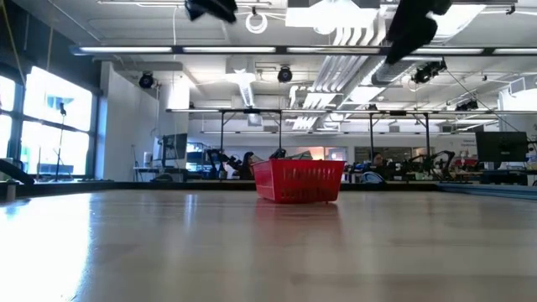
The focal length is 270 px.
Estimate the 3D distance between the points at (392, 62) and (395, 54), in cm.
1.5
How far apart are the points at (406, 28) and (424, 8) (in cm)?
2.7
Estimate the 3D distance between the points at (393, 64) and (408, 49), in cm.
3.1
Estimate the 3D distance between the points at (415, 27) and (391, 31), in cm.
11.6
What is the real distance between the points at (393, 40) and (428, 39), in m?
0.119
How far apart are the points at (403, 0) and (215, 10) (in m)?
0.259
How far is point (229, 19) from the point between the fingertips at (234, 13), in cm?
1.7
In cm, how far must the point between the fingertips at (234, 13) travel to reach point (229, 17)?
1.7
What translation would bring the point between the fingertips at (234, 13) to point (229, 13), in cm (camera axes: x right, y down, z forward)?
-0.9, -0.8, 1.5
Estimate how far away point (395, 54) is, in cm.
42.4
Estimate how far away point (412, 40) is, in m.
0.423
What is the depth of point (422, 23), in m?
0.432
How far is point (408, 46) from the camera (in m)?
0.423
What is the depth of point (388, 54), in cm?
42.7
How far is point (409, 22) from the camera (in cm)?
33.6
